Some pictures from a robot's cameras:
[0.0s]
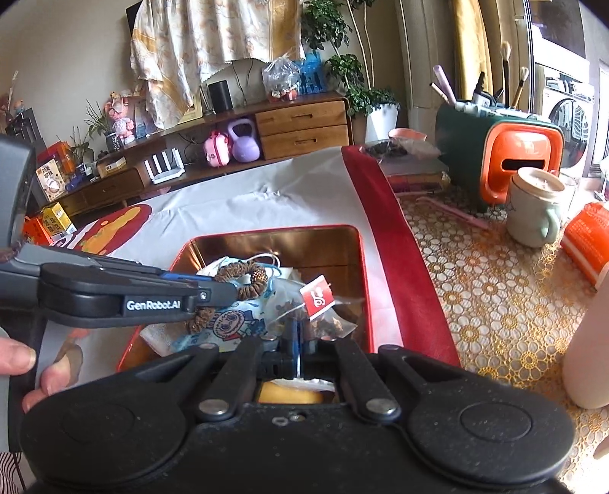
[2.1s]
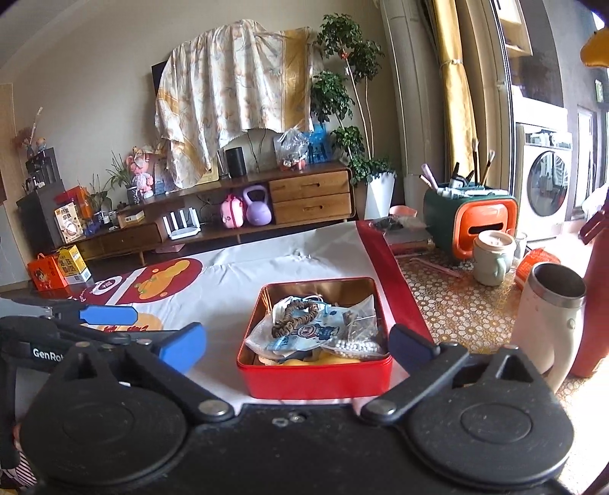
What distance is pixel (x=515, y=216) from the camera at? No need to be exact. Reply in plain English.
About 469 mm.
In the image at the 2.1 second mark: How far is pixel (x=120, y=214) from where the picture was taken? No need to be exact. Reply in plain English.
The camera is 1785 mm from pixel (x=120, y=214).
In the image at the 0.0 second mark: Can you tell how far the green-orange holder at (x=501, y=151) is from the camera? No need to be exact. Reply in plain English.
The camera is 280 mm from the green-orange holder at (x=501, y=151).
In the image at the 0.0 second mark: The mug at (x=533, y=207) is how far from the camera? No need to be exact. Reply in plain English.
I'd estimate 241 mm.
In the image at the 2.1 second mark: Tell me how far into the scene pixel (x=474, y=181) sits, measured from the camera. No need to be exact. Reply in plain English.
Its depth is about 530 mm.
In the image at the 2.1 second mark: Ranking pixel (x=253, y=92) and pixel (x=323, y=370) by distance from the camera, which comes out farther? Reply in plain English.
Pixel (x=253, y=92), it's more distant.
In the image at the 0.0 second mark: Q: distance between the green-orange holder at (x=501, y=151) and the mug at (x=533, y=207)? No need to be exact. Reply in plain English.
89 mm
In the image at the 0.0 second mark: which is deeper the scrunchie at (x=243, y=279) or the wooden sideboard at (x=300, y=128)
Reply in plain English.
The wooden sideboard.
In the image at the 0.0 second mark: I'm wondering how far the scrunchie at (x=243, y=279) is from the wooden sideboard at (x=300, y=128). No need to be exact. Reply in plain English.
roughly 1436 mm
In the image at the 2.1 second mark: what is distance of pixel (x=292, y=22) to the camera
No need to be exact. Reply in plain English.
I'd say 1453 mm.
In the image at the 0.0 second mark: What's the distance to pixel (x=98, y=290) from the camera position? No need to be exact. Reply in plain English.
Maybe 90 mm.
